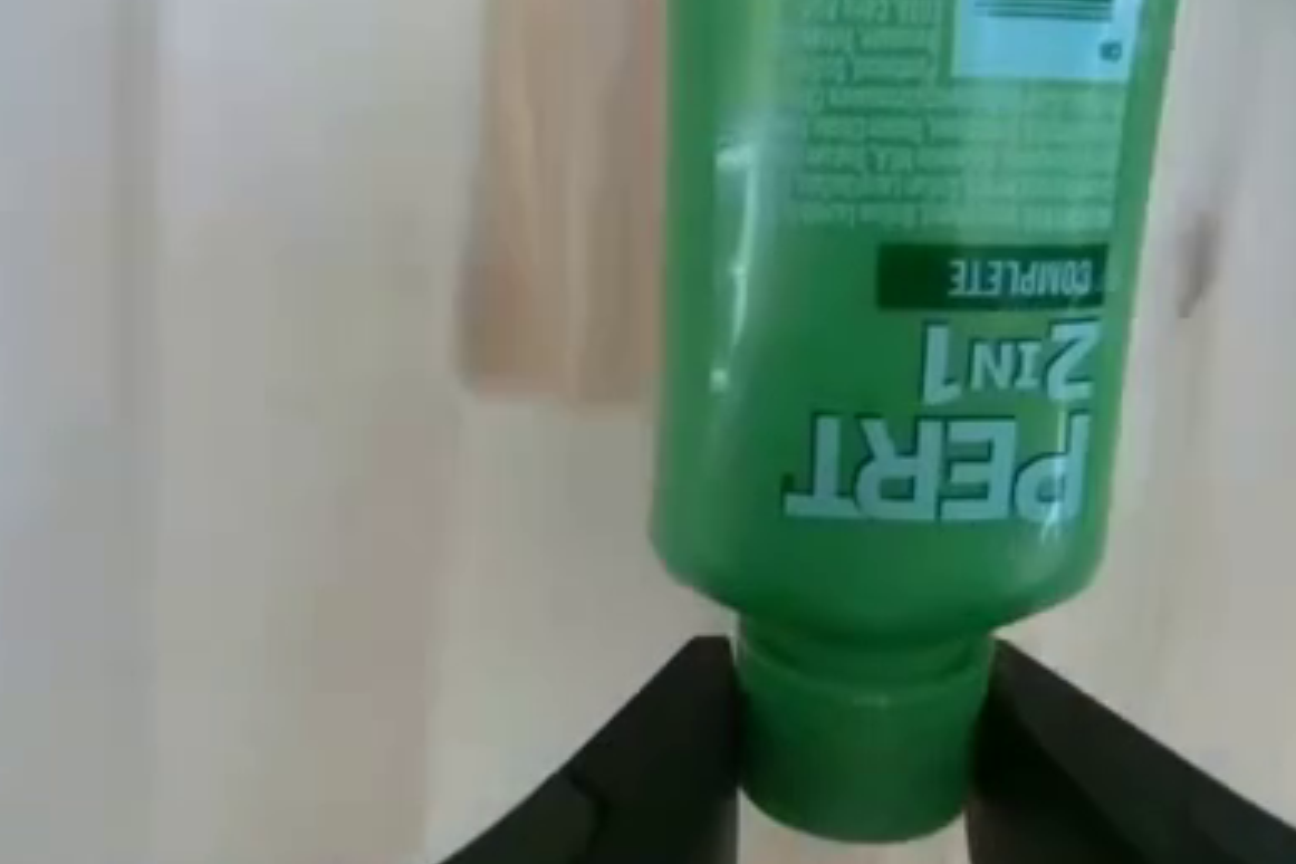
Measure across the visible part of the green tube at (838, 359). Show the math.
Physical size ≈ 3.4 cm
Edge pixels: (669, 355), (1124, 367)
Size in pixels = √((1124 − 669)² + (367 − 355)²) = 455 px
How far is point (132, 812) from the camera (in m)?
0.16
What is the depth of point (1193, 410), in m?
0.15
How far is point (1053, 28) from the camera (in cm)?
7.1
